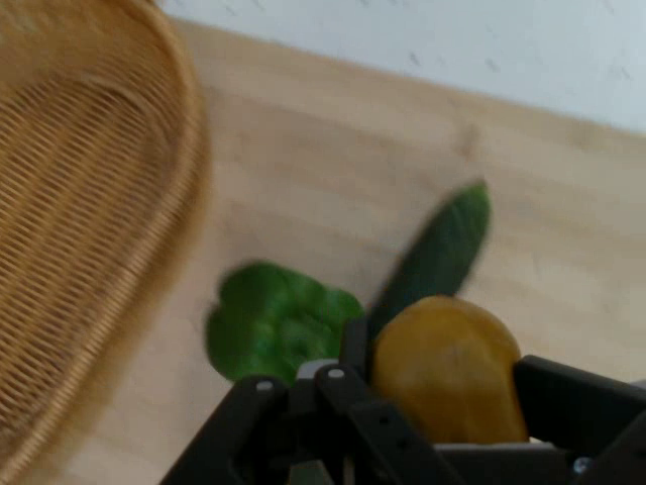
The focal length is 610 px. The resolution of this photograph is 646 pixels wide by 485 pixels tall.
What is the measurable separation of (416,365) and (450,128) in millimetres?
284

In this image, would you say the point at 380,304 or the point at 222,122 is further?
the point at 222,122

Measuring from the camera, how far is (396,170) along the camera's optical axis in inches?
15.91

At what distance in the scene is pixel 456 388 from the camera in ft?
0.482

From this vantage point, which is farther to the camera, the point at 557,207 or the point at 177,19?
the point at 177,19

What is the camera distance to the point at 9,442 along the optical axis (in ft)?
1.164

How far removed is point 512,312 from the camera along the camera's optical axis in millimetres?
366

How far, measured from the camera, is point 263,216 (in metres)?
0.406

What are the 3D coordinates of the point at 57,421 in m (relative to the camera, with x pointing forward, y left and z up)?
(0.320, 0.138, -0.093)

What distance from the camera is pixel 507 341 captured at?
162 mm

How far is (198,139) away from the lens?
366 millimetres

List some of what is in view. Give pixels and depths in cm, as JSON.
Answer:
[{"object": "green pepper", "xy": [272, 324], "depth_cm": 30.4}, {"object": "wicker basket", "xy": [82, 201], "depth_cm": 40.8}, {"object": "wooden board", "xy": [334, 152], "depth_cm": 41.4}, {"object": "yellow-brown fruit", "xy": [450, 370], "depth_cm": 14.9}, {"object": "cucumber", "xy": [439, 248], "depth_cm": 34.4}]

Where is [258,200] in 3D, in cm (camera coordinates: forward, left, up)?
(41.0, 4.4, 2.8)

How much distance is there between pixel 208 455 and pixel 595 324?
12.06 inches

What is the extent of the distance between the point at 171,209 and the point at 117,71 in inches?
5.30

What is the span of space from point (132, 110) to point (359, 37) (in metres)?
0.168

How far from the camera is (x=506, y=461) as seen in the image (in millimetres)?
109
